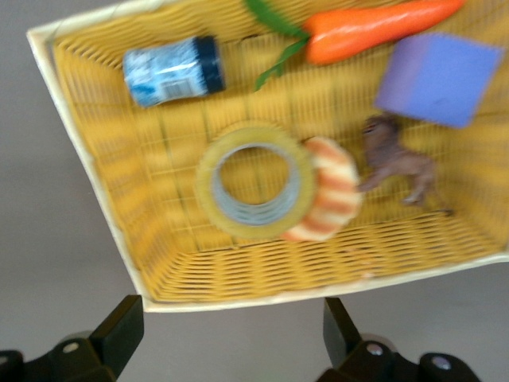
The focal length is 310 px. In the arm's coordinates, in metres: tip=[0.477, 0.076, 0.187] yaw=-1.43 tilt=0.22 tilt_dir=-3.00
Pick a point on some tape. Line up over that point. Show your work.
Tape: pixel (254, 181)
Spot straight below the gripper: (244, 190)
Error right in the image ≈ 0.010 m
Error up in the image ≈ 0.010 m
Image right, in the arm's axes = (cos(yaw), sin(yaw)) = (cos(-1.43), sin(-1.43)) = (0.140, -0.990)
Image up, in the arm's axes = (-sin(yaw), cos(yaw)) = (0.990, 0.140)
Move = error right × image right + error up × image up = 0.010 × (0.140, -0.990) + 0.010 × (0.990, 0.140) = (0.011, -0.009) m
Goal = tip + move = (0.477, 0.076) + (0.011, -0.009) = (0.488, 0.067) m
Length of the move = √(0.011² + (-0.009)²) = 0.014 m
Lined up to begin with (within 0.02 m)? 0.014 < 0.02, so yes
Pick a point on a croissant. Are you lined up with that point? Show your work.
Croissant: pixel (330, 200)
Spot straight below the gripper: (244, 190)
Error right in the image ≈ 0.086 m
Error up in the image ≈ 0.001 m
Image right, in the arm's axes = (cos(yaw), sin(yaw)) = (cos(-1.43), sin(-1.43)) = (0.140, -0.990)
Image up, in the arm's axes = (-sin(yaw), cos(yaw)) = (0.990, 0.140)
Move = error right × image right + error up × image up = 0.086 × (0.140, -0.990) + 0.001 × (0.990, 0.140) = (0.013, -0.085) m
Goal = tip + move = (0.477, 0.076) + (0.013, -0.085) = (0.490, -0.009) m
Length of the move = √(0.013² + (-0.085)²) = 0.086 m
Lined up (within 0.02 m)? 0.086 ≥ 0.02, so no
